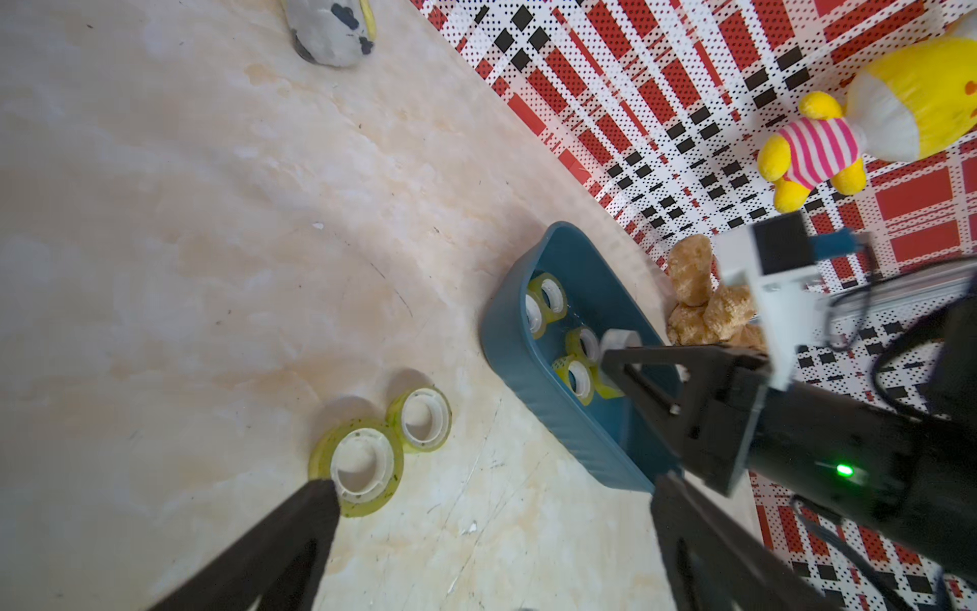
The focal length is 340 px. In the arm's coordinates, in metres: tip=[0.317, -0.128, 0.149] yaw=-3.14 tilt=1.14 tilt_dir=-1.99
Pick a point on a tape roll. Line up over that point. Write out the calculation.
Tape roll: at (357, 454)
Spot straight below the gripper: (334, 499)
Offset right in the picture ≈ 0.015 m
Offset up in the picture ≈ 0.022 m
Picture right, in the arm's axes = (cos(yaw), sin(yaw)) = (cos(-3.14), sin(-3.14)) = (-1.000, -0.002)
Picture up, in the arm's axes = (-sin(yaw), cos(yaw)) = (0.002, -1.000)
Move = offset right · picture right + offset up · picture up = 0.015 · (-1.000, -0.002) + 0.022 · (0.002, -1.000) = (-0.015, -0.022) m
Target = tip + move = (0.317, -0.128) + (-0.015, -0.022) = (0.302, -0.150) m
Distance to move = √((-0.015)² + (-0.022)²) = 0.027 m
Lined up to begin with (within 0.02 m)? 0.027 ≥ 0.02, so no
